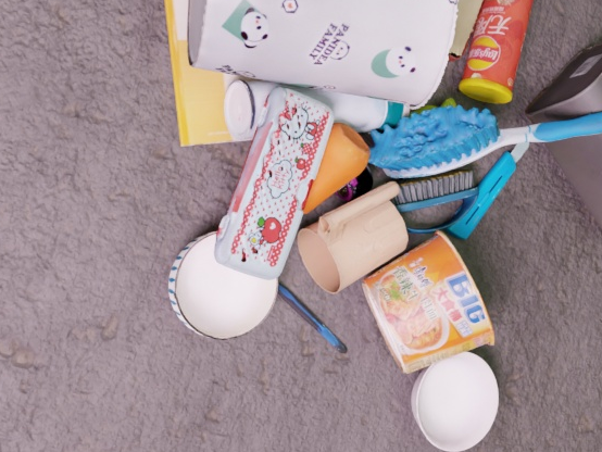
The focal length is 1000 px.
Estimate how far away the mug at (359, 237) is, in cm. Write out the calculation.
Edges: (297, 250), (400, 188)
Actual size ≈ 13.8 cm
Size in pixels = sqrt((400 - 297)^2 + (250 - 188)^2) = 120 px
Depth = focal length * actual size / size in pixels = 1000 * 13.8 / 120 = 115.0 cm
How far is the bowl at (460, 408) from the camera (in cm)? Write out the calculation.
Edges: (455, 354), (455, 451)
Actual size ≈ 12.1 cm
Size in pixels = 451 - 354 = 97 px
Depth = focal length * actual size / size in pixels = 1000 * 12.1 / 97 = 124.7 cm
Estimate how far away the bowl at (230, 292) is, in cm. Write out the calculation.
Edges: (177, 256), (262, 322)
Actual size ≈ 11.8 cm
Size in pixels = sqrt((262 - 177)^2 + (322 - 256)^2) = 108 px
Depth = focal length * actual size / size in pixels = 1000 * 11.8 / 108 = 109.3 cm
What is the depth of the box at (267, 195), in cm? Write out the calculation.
Edges: (307, 96), (242, 272)
Actual size ≈ 20.1 cm
Size in pixels = sqrt((307 - 242)^2 + (272 - 96)^2) = 188 px
Depth = focal length * actual size / size in pixels = 1000 * 20.1 / 188 = 106.9 cm
